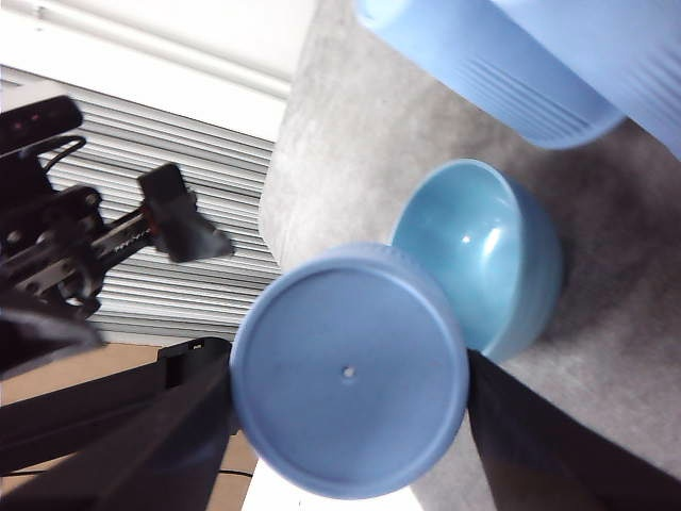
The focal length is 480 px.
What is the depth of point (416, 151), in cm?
41.4
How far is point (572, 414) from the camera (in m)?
0.243
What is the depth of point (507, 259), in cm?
28.8
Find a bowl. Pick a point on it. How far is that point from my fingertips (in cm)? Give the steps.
Where the fingertips would meet: at (352, 369), depth ≈ 12.3 cm
Bowl: at (474, 228), depth ≈ 30.5 cm
Forward = object depth − fingertip depth = 30.5 − 12.3 = 18.2 cm
Right of the fingertips ≈ 7.8 cm
Down from the fingertips ≈ -4.6 cm
Straight-line distance = √(forward² + right² + down²) = √(18.2² + 7.8² + (-4.6)²) = 20.3 cm
